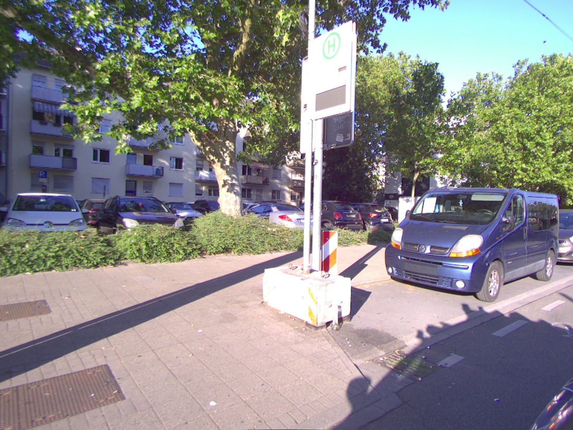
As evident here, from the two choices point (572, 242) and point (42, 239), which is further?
point (572, 242)

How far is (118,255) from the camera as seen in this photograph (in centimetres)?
729

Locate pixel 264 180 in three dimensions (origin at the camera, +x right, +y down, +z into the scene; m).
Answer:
(-2.75, -4.31, 45.60)

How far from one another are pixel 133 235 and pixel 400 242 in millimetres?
5446

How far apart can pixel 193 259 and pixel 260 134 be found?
4.79 metres

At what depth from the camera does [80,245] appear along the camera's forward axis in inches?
269

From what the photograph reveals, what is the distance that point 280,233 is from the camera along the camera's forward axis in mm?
10264

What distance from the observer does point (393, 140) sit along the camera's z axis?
18.3m

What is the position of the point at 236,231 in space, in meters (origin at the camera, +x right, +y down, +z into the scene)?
(-1.33, 0.42, 9.50)

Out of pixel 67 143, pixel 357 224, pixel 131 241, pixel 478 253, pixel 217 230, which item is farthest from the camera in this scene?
pixel 67 143

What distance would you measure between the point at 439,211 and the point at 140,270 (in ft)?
20.9

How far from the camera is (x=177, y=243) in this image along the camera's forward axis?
7949 mm

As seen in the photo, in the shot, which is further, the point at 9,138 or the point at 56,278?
the point at 9,138

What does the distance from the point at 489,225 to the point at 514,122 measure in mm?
25817

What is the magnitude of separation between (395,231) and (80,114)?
7.44 meters

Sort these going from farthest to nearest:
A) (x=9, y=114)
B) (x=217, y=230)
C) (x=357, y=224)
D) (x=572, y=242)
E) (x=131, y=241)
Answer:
(x=9, y=114), (x=357, y=224), (x=572, y=242), (x=217, y=230), (x=131, y=241)

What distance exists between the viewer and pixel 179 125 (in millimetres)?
8027

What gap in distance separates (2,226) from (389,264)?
8158 millimetres

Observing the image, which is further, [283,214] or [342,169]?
[342,169]

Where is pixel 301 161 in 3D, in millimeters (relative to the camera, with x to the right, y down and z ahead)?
(2048, -6989, 48509)

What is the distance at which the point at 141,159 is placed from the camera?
3660cm

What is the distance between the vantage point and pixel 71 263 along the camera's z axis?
6.49 metres

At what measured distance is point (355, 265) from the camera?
824 cm
